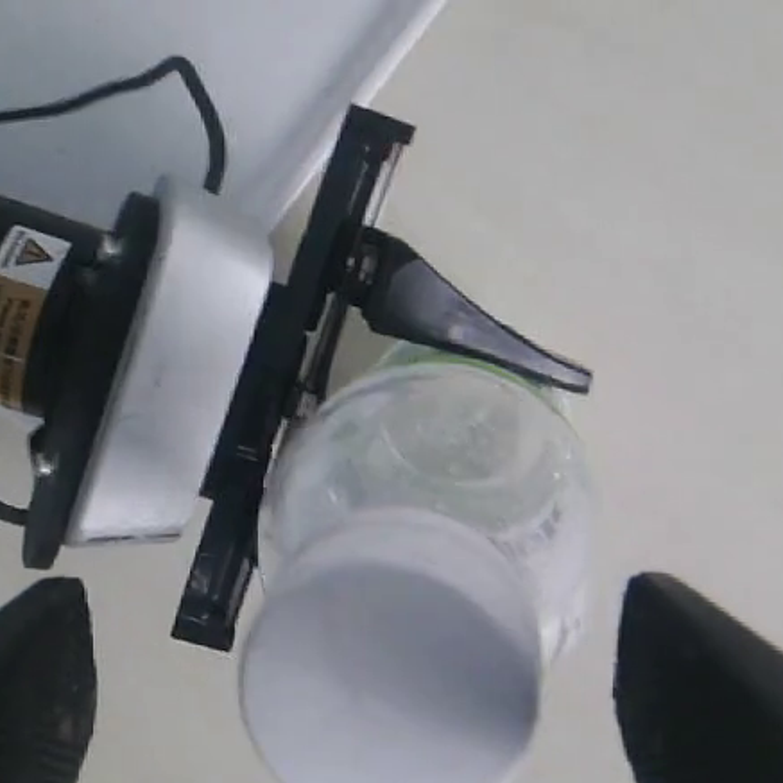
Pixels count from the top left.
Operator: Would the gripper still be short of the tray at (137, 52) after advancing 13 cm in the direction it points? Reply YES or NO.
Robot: YES
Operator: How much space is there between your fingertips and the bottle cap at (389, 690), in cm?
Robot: About 1.0 cm.
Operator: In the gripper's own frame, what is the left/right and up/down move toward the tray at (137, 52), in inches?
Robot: Move the gripper 3.3 in to the left and 3.1 in up.
